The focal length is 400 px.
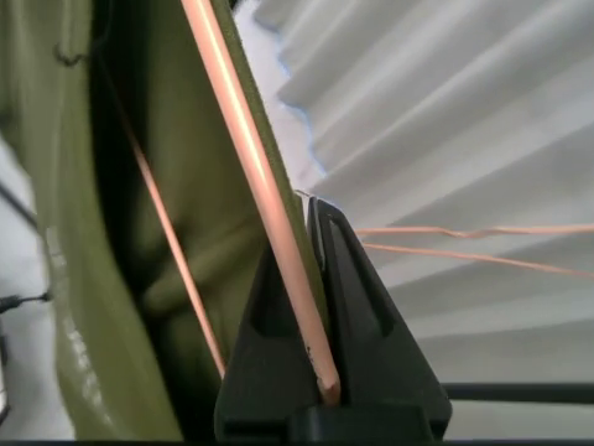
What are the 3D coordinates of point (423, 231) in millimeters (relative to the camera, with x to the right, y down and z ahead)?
(376, 24, 1226)

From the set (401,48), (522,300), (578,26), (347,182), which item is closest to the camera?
(578,26)

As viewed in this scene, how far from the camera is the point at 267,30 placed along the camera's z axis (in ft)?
5.477

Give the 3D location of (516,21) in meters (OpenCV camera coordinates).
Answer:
(0.496, -0.457, 0.933)

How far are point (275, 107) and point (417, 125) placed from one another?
0.607 m

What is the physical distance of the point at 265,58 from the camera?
161.5 centimetres

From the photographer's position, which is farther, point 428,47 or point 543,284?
point 428,47

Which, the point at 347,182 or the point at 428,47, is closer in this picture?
the point at 428,47

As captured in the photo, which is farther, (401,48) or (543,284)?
(401,48)

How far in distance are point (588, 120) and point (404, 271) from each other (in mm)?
608

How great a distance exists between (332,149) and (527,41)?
2.351 feet

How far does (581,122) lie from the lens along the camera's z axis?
861 millimetres

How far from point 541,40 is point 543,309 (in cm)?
59.7

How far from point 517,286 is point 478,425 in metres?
0.455

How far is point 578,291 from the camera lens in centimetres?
89.6

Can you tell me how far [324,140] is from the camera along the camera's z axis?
5.009 ft

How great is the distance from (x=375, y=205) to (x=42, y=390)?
1.090 metres

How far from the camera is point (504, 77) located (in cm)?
96.9

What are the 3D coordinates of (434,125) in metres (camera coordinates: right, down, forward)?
(0.380, -0.270, 1.136)

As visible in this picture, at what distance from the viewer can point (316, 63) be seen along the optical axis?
142.8 centimetres

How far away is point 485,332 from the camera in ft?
3.488

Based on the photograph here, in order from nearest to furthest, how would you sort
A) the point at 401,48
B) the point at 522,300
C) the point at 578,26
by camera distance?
1. the point at 578,26
2. the point at 522,300
3. the point at 401,48

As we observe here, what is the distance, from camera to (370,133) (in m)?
1.352
